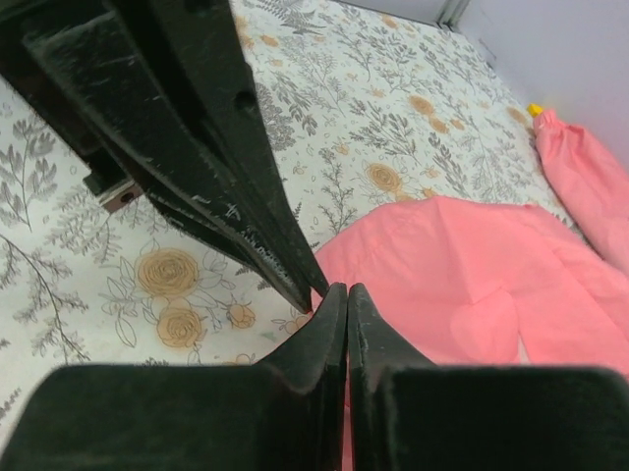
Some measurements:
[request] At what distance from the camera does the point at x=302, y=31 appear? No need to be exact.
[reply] ~0.57 metres
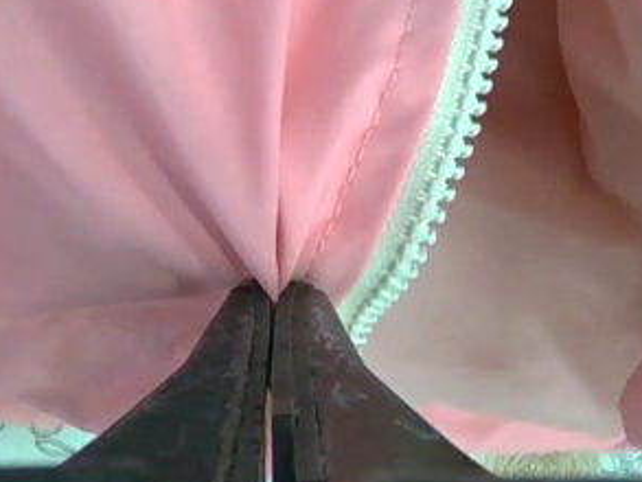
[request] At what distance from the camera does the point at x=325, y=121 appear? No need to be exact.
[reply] ~0.14 metres
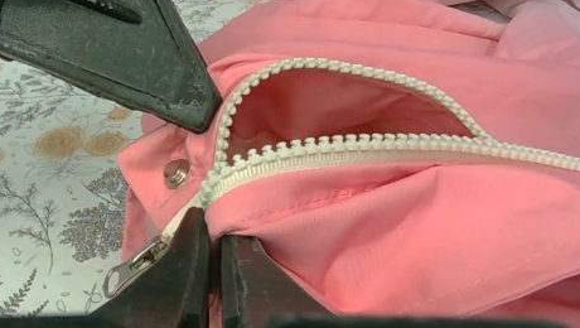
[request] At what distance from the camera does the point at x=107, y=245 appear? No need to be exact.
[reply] ~0.34 metres
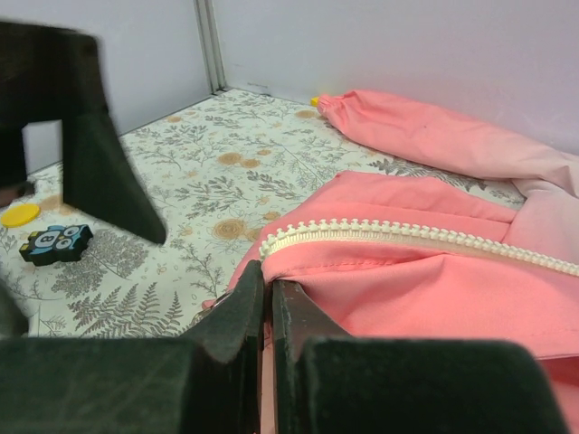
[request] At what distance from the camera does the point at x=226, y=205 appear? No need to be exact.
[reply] ~0.51 metres
